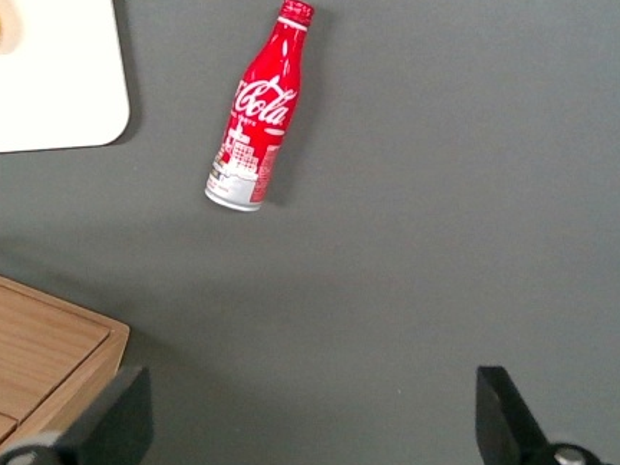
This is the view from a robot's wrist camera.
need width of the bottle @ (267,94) Approximately 51 millimeters.
